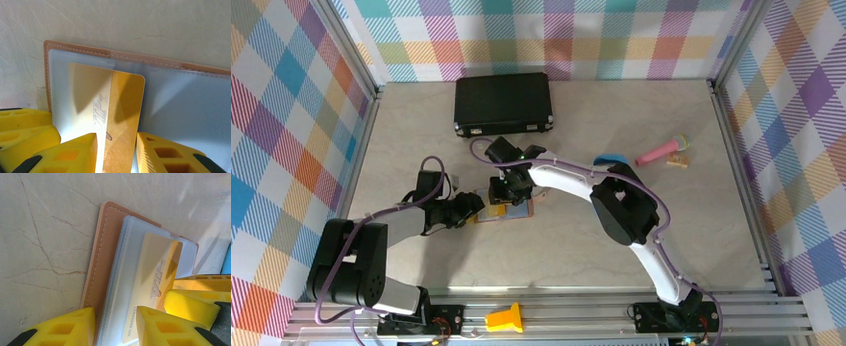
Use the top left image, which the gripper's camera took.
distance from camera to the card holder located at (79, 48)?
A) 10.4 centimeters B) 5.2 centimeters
A
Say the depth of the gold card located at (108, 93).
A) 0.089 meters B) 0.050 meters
A
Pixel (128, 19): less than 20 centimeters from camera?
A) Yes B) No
A
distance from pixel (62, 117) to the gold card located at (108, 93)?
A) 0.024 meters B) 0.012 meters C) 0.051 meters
C
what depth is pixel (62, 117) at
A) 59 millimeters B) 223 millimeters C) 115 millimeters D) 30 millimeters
C
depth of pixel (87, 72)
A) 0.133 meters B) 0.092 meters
B
